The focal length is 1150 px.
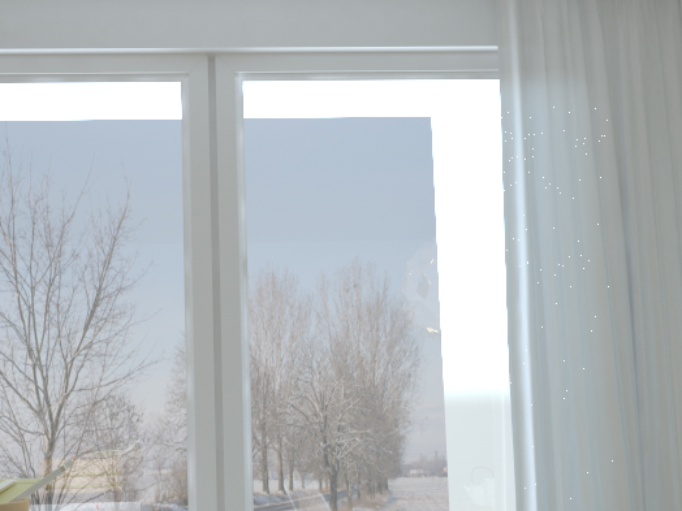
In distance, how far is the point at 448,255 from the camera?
12.8ft

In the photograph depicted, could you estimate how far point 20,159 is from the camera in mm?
3779

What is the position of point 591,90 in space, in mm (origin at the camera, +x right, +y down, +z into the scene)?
(831, -549, 3886)

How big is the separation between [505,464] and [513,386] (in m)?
0.28

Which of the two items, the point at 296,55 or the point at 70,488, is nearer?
the point at 70,488

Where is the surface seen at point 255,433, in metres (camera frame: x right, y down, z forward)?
(-0.28, 0.58, 3.74)

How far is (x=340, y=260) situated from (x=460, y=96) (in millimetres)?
708

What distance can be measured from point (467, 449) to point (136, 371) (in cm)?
112

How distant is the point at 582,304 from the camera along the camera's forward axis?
375 cm

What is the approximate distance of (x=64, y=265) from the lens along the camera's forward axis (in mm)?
3746

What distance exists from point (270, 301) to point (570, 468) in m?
1.10

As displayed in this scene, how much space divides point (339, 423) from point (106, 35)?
149 centimetres

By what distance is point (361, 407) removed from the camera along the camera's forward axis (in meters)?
3.79

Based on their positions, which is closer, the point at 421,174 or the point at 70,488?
the point at 70,488

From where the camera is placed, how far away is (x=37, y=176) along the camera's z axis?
378 centimetres

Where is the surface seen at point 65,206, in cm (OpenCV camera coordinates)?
(-91, -16, 378)

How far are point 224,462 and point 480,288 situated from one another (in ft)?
3.39

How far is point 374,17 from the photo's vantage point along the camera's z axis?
3.89 m

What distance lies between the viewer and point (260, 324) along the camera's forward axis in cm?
379

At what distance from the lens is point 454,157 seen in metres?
3.95
